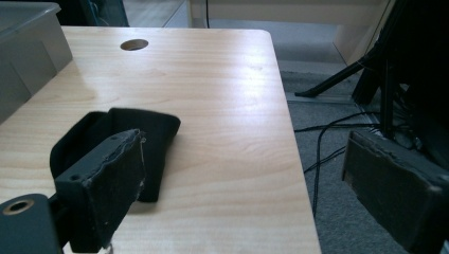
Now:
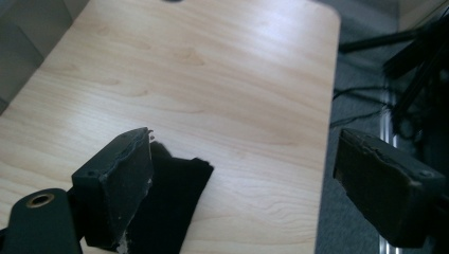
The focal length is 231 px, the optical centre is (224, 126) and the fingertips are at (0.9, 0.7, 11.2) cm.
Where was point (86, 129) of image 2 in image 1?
[64, 130]
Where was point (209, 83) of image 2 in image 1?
[171, 83]
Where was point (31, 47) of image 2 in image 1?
[21, 83]
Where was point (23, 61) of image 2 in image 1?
[14, 99]
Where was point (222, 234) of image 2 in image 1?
[202, 177]
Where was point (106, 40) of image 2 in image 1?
[83, 77]
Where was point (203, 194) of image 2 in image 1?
[177, 151]
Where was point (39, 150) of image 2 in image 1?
[20, 151]
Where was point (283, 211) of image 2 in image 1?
[260, 149]
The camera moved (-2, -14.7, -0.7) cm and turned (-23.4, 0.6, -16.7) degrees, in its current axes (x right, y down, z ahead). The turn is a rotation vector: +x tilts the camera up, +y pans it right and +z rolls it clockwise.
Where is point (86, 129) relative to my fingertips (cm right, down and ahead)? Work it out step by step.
In image 1: (64, 130)
Lens distortion: small
With the camera's turn undone = (64, 130) rotated by (23.4, -0.6, 16.7) degrees = (61, -24)
Parallax in y = -24 - 129 = -153 px
Pixels from centre = -24 - 126 = -150 px
Depth = (focal length * move down - pixels from centre * move ahead) / parallax = (231 * (-14.7) - (-150) * (-0.7)) / (-153) = (-3395.7 - 105) / (-153) = -3500.7 / (-153) = 22.9 cm
Right of the camera = (x - centre x) * depth / focal length = (86 - 224) * 22.9 / 231 = -13.7 cm
Down from the camera = (y - centre y) * depth / focal length = (129 - 126) * 22.9 / 231 = 0.3 cm
Offset = (right, down, depth) - fingertips = (-13.7, 0.3, 22.9) - (0.9, 0.7, 11.2) = (-14.6, -0.4, 11.7) cm
If I closed now, would that point be between the fingertips? no
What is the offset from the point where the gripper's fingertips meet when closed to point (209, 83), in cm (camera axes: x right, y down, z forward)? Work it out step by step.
In image 1: (171, 83)
Lens distortion: small
With the camera's turn undone = (171, 83) rotated by (23.4, -0.6, 16.7) degrees = (191, -46)
Parallax in y = -46 - 83 = -129 px
Pixels from centre = -46 - 126 = -172 px
Depth = (focal length * move down - pixels from centre * move ahead) / parallax = (231 * (-14.7) - (-172) * (-0.7)) / (-129) = (-3395.7 - 120.4) / (-129) = -3516.1 / (-129) = 27.3 cm
Right of the camera = (x - centre x) * depth / focal length = (209 - 224) * 27.3 / 231 = -1.8 cm
Down from the camera = (y - centre y) * depth / focal length = (83 - 126) * 27.3 / 231 = -5.1 cm
Offset = (right, down, depth) - fingertips = (-1.8, -5.1, 27.3) - (0.9, 0.7, 11.2) = (-2.7, -5.8, 16.1) cm
If I closed now, would that point be between the fingertips? no
